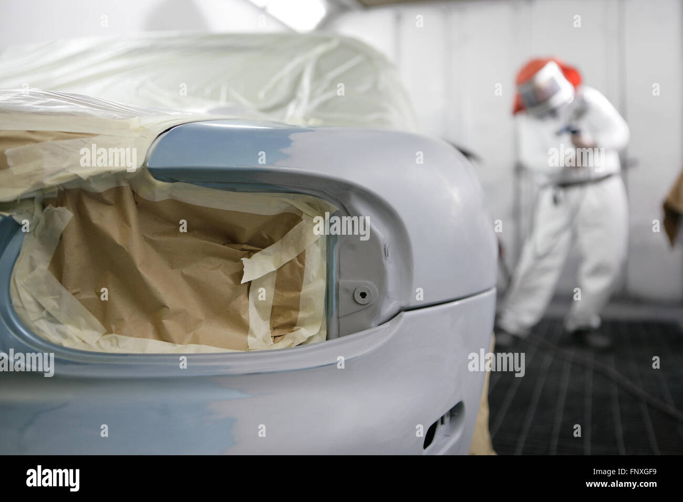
Tip to tip, the worker in white coveralls measures about 164 centimetres.
The real width of the worker in white coveralls is roughly 53 centimetres.
Measured point to point, the red respirator hood at pixel (535,68) and the worker in white coveralls at pixel (567,200) are 81 centimetres apart.
